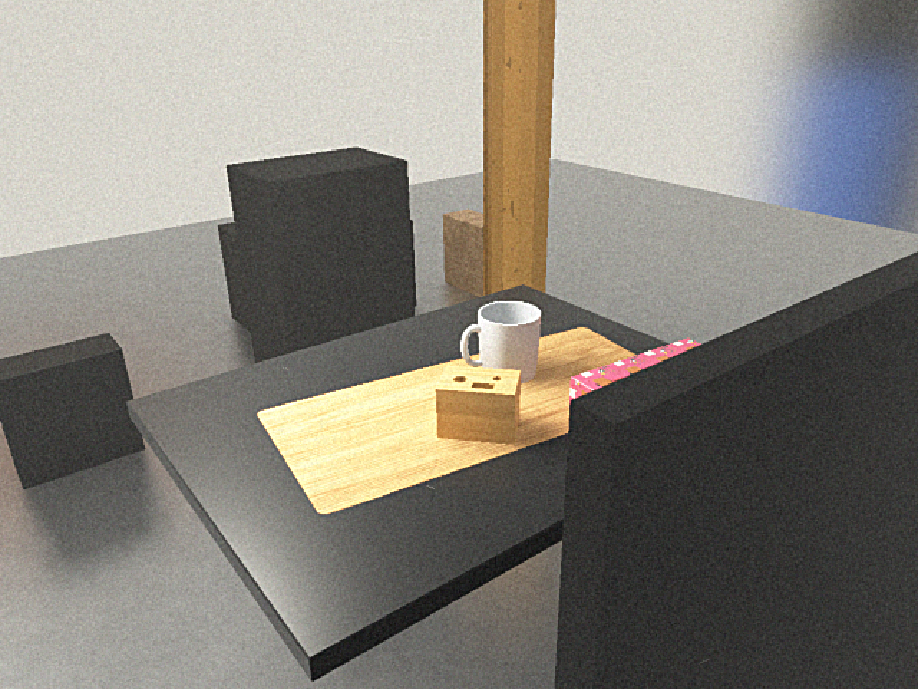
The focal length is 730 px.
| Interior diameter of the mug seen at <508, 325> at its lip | 3.4 inches |
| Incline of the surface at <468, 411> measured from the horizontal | 90° |
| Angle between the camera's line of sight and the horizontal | 25° |
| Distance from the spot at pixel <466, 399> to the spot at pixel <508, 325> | 6.4 inches |
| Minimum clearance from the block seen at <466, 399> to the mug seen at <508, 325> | 3.4 inches |
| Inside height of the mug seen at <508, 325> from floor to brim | 3.8 inches |
